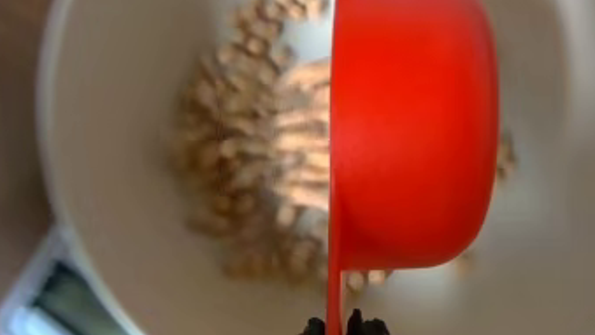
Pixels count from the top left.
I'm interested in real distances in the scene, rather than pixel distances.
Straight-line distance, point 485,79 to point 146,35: five inches.
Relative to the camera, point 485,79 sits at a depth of four inches.
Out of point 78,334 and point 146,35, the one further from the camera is point 78,334.
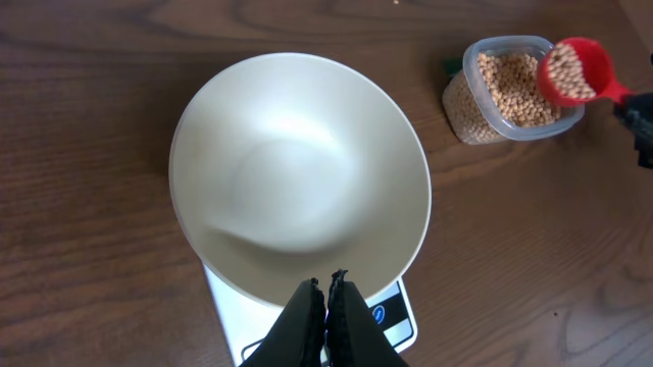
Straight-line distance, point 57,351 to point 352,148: ten inches.
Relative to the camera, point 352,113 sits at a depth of ten inches.
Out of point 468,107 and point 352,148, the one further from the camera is point 468,107.
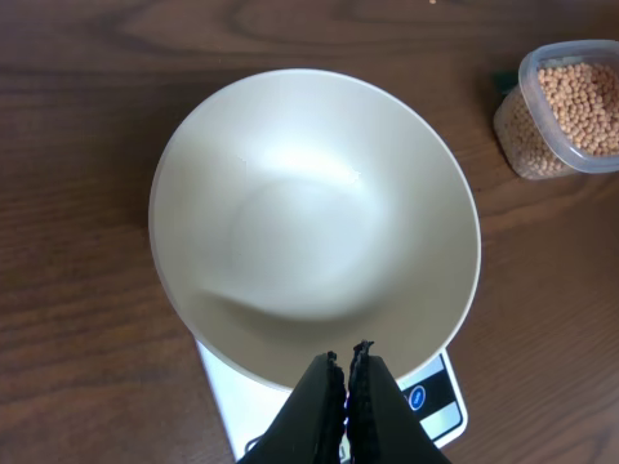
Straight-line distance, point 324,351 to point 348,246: three inches.
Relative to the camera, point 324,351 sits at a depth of nine inches.
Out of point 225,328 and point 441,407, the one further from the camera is point 441,407.
